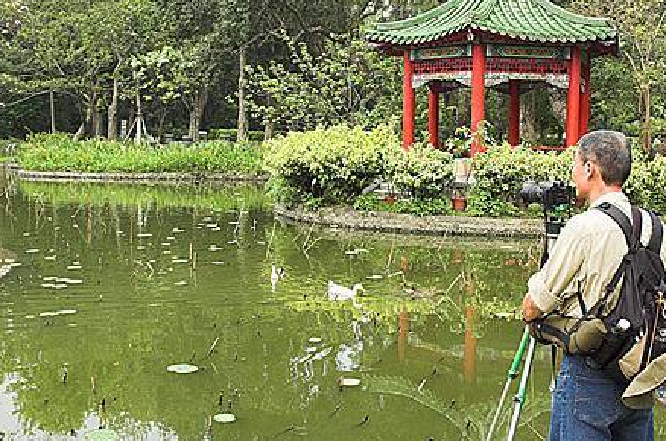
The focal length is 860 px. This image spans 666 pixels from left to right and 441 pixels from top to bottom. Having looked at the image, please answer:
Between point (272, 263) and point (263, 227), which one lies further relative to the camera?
point (263, 227)

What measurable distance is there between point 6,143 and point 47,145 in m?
6.89

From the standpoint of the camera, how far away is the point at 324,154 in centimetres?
1349

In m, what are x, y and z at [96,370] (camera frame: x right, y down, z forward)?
(-1.52, 0.96, 5.59)

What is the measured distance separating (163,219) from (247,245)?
11.0ft

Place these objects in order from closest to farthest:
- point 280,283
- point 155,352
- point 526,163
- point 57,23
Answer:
point 155,352, point 280,283, point 526,163, point 57,23

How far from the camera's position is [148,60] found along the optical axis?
88.2 feet

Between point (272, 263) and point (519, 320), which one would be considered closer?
point (519, 320)

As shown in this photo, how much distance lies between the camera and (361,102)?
23093 mm

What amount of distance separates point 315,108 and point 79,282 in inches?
594

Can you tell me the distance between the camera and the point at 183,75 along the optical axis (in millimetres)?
27028

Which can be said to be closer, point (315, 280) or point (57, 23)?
point (315, 280)

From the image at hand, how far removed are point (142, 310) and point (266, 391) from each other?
2.46 m

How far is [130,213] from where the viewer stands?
14.8 metres

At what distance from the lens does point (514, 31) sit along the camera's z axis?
1366 centimetres

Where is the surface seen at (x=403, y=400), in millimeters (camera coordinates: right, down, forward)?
(416, 1060, 5017)

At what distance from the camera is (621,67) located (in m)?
19.6

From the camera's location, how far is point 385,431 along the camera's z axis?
4492 millimetres

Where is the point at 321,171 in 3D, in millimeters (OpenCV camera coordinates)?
(-178, -783, 13611)

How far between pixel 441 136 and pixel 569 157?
29.8 ft

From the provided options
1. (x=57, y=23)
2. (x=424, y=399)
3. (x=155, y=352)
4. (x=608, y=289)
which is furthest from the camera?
(x=57, y=23)

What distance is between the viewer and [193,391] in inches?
203

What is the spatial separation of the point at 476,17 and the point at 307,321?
27.0 feet
